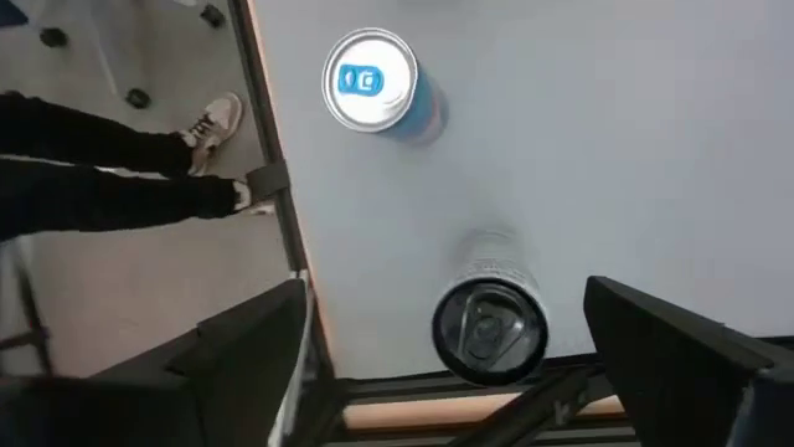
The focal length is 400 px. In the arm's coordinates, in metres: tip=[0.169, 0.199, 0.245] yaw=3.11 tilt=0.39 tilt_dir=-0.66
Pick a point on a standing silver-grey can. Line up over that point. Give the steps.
Standing silver-grey can: at (490, 325)
Spot straight below the gripper: (502, 213)
Error right in the image ≈ 0.007 m (measured parallel to the ground, though from here the point appears left of the landing spot)
Error up in the image ≈ -0.042 m
Image right, in the arm's axes = (cos(yaw), sin(yaw)) = (cos(3.11), sin(3.11)) = (-1.000, 0.032)
Image up, in the arm's axes = (-sin(yaw), cos(yaw)) = (-0.032, -1.000)
Move = error right × image right + error up × image up = 0.007 × (-1.000, 0.032) + (-0.042) × (-0.032, -1.000) = (-0.006, 0.042) m
Goal = tip + move = (0.169, 0.199) + (-0.006, 0.042) = (0.163, 0.241) m
Distance to move = √((-0.006)² + 0.042²) = 0.042 m
Lined up to begin with (within 0.02 m)? 0.042 ≥ 0.02, so no
